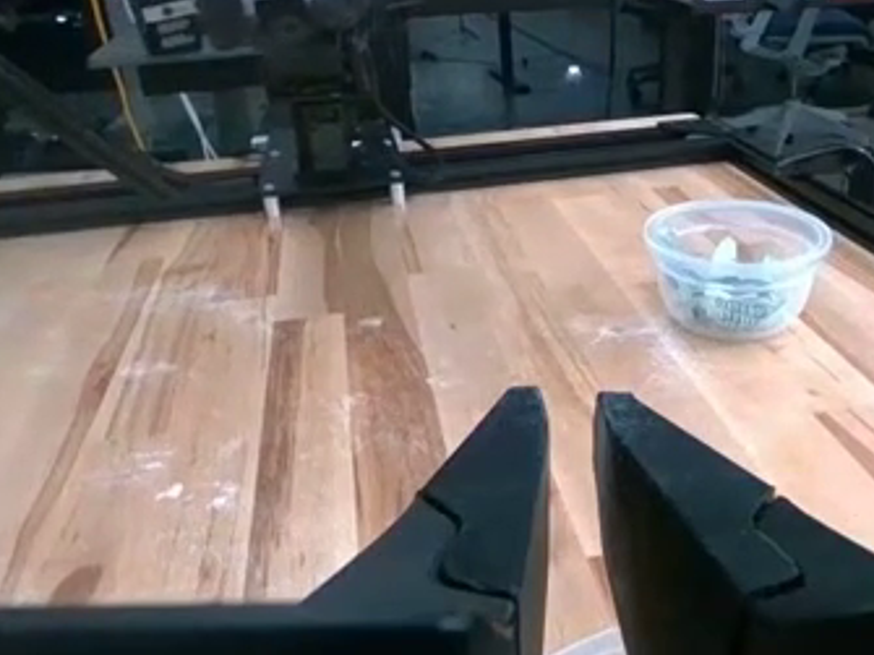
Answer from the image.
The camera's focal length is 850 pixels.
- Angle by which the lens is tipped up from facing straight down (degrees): 62°
